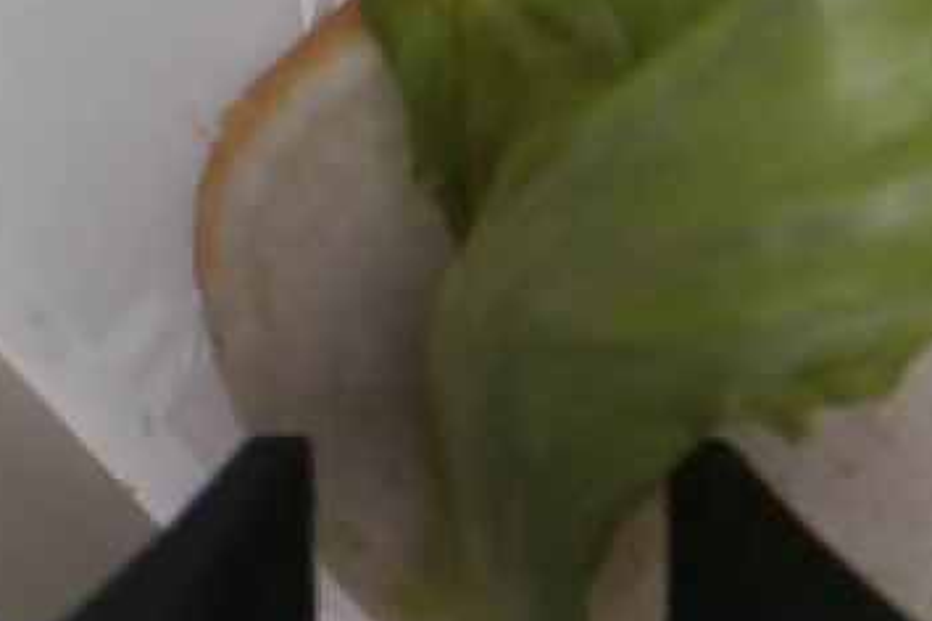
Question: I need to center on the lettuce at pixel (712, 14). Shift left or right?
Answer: Right.

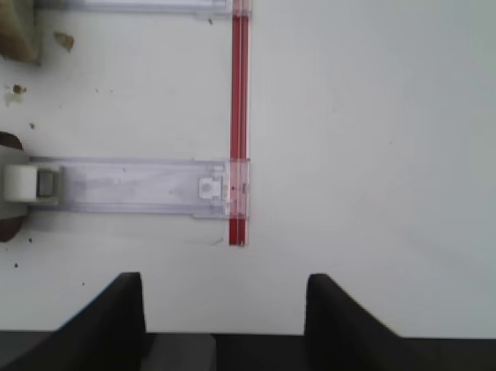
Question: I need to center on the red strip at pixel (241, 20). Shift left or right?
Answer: Right.

